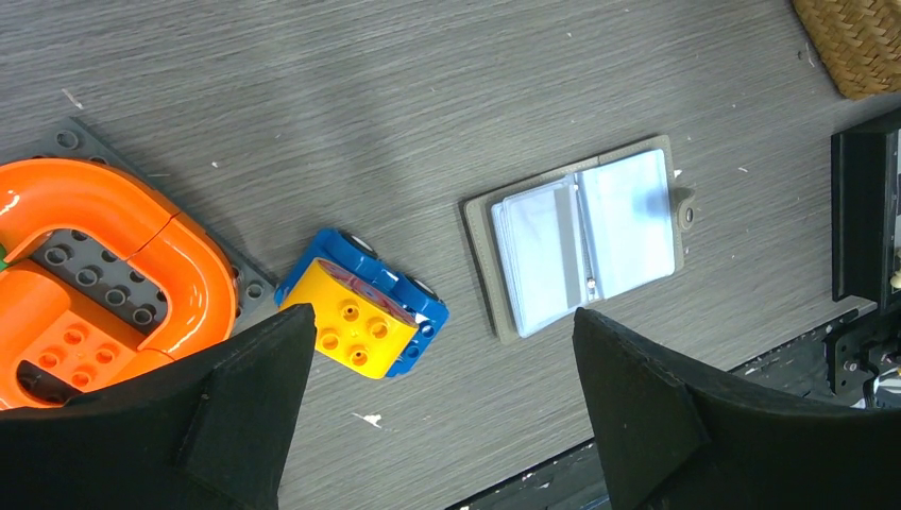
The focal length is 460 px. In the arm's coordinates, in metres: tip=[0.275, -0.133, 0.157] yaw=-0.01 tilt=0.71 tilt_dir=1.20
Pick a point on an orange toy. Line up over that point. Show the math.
Orange toy: pixel (61, 193)
Going straight down, the gripper lands at: (376, 239)
Gap right in the image ≈ -0.147 m
Gap up in the image ≈ 0.034 m
Image right, in the arm's axes = (cos(yaw), sin(yaw)) = (cos(-0.01), sin(-0.01)) = (1.000, -0.010)
Image up, in the arm's axes = (-sin(yaw), cos(yaw)) = (0.010, 1.000)
Move = gap right · image right + gap up · image up = -0.147 · (1.000, -0.010) + 0.034 · (0.010, 1.000) = (-0.147, 0.035) m
Target = tip + move = (0.275, -0.133) + (-0.147, 0.035) = (0.128, -0.098) m
Length of the move = √((-0.147)² + 0.035²) = 0.151 m
Already lined up (within 0.02 m)? 0.151 ≥ 0.02, so no
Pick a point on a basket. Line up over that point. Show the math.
Basket: pixel (852, 27)
Going straight down, the gripper lands at: (376, 239)
Gap right in the image ≈ 0.338 m
Gap up in the image ≈ 0.140 m
Image right, in the arm's axes = (cos(yaw), sin(yaw)) = (cos(-0.01), sin(-0.01)) = (1.000, -0.010)
Image up, in the arm's axes = (-sin(yaw), cos(yaw)) = (0.010, 1.000)
Move = gap right · image right + gap up · image up = 0.338 · (1.000, -0.010) + 0.140 · (0.010, 1.000) = (0.339, 0.137) m
Target = tip + move = (0.275, -0.133) + (0.339, 0.137) = (0.614, 0.004) m
Length of the move = √(0.339² + 0.137²) = 0.366 m
Already lined up (within 0.02 m)? 0.366 ≥ 0.02, so no
